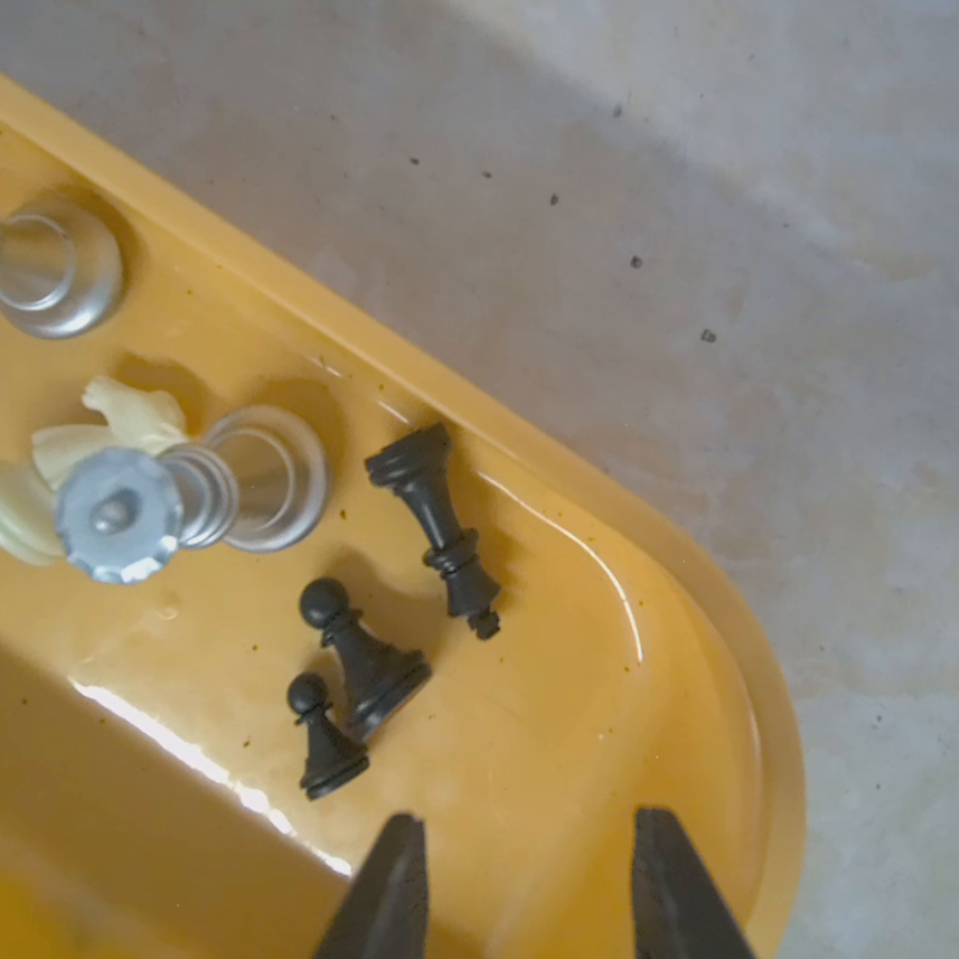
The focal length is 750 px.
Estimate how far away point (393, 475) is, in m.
0.161
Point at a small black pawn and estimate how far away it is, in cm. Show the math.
Location: (385, 671)
Endpoints: (298, 606), (399, 707)
Size in the image = √((399 − 298)² + (707 − 606)²) = 143 px
True size ≈ 3.2 cm
Distance = focal length × true size / size in the image = 750 × 3.2 / 143 = 16.8 cm
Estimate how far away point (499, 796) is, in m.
0.179
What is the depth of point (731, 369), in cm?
17.9
